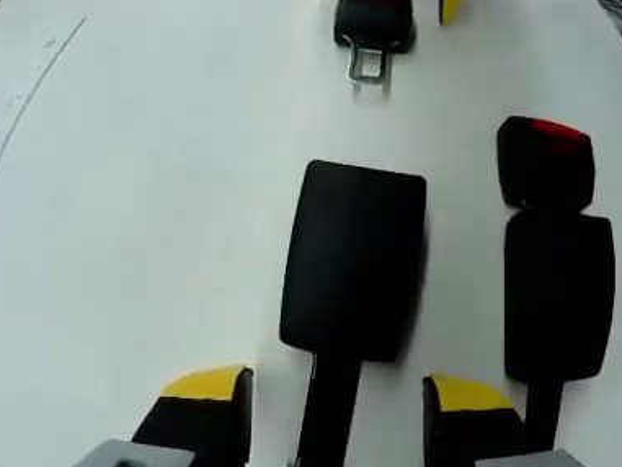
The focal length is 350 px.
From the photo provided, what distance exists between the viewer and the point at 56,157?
0.19m

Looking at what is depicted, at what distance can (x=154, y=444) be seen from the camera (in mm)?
64

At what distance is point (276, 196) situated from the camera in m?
0.17

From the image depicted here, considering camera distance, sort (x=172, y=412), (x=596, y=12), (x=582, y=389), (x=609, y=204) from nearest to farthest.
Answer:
(x=172, y=412)
(x=582, y=389)
(x=609, y=204)
(x=596, y=12)

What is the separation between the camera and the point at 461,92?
18.3 cm

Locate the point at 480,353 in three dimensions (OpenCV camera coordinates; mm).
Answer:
(76, 56, 137)

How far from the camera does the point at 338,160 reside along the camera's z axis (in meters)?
0.17

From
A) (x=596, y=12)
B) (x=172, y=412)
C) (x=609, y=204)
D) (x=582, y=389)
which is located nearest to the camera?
(x=172, y=412)

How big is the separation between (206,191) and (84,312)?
97mm

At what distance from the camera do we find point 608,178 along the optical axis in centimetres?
15.7

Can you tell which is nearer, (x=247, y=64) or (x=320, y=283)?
(x=320, y=283)

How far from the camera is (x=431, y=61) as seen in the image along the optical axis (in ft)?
0.63

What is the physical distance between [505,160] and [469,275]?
0.06m

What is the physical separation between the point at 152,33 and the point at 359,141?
7.80 inches

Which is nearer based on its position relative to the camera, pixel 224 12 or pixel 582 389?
pixel 582 389

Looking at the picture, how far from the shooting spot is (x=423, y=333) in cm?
14.3

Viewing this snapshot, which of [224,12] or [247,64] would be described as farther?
[224,12]

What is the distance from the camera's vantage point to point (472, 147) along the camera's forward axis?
17.0 centimetres

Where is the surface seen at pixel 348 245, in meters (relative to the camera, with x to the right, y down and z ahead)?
(0.014, 0.005, 0.128)

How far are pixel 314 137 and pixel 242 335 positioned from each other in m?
0.11

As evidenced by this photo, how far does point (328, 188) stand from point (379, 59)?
4.48 inches

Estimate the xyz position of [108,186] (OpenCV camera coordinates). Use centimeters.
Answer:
(-12.1, -2.5, 17.9)

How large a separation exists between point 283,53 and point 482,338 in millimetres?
202
